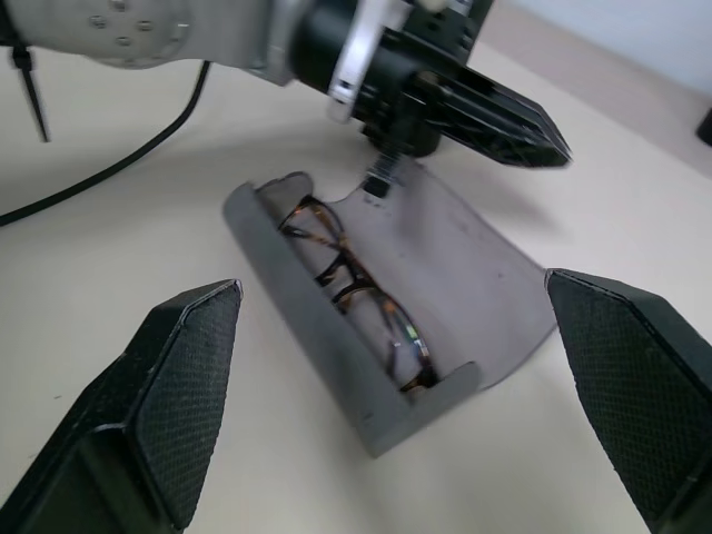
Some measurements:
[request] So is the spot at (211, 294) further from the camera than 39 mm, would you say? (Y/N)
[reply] Y
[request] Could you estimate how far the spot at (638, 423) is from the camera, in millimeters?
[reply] 70 mm
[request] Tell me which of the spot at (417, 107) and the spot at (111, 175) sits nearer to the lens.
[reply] the spot at (417, 107)
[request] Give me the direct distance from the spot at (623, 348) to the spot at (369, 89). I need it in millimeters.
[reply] 183 mm
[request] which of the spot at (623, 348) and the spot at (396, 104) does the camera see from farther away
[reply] the spot at (396, 104)
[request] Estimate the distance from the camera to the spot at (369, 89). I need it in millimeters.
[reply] 221 mm
